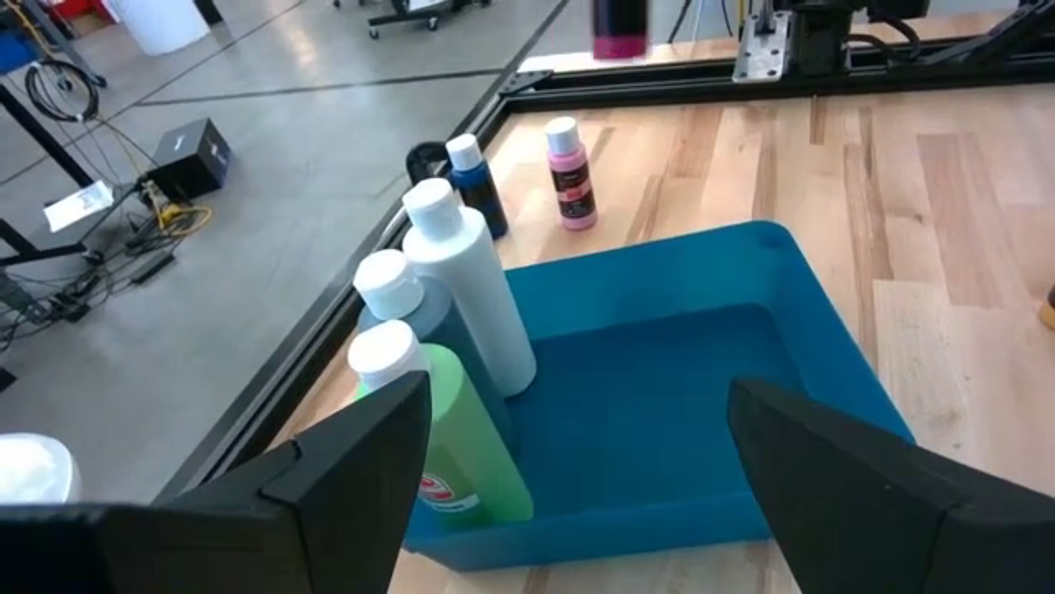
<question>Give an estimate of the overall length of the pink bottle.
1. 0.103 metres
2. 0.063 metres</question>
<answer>1</answer>
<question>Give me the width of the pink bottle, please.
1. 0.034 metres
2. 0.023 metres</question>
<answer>1</answer>
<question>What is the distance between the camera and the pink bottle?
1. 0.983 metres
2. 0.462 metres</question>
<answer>2</answer>
